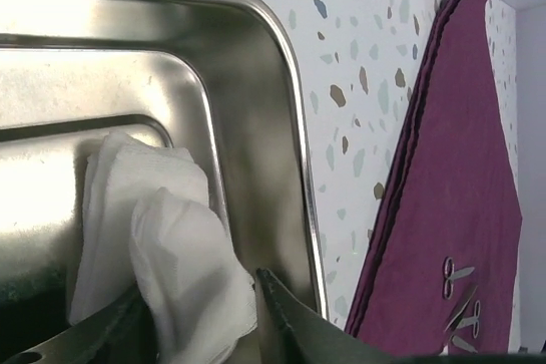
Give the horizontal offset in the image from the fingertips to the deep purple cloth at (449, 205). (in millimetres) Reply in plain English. That's 256 millimetres to the right.
